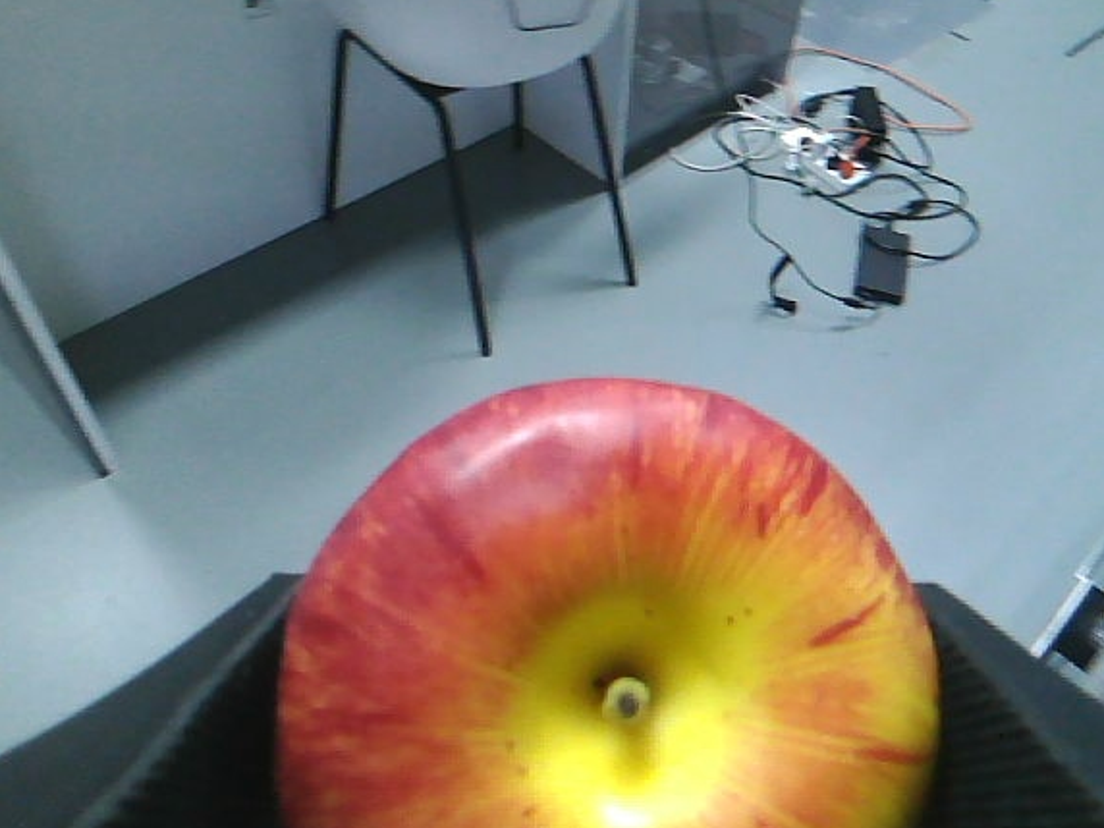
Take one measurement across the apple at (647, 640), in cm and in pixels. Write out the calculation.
Physical span: about 6.9 cm
Edge pixels: (286, 640), (931, 640)
Apparent span = 931 - 286 = 645 px
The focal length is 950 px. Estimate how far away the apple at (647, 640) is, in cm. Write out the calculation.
Distance = focal length * physical span / apparent span = 950 * 6.9 / 645 = 10.2 cm
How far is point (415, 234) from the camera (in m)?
1.917
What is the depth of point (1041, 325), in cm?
190.6
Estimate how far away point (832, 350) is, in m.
1.818
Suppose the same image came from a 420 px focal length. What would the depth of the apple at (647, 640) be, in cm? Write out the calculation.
Distance = focal length * physical span / apparent span = 420 * 6.9 / 645 = 4.5 cm
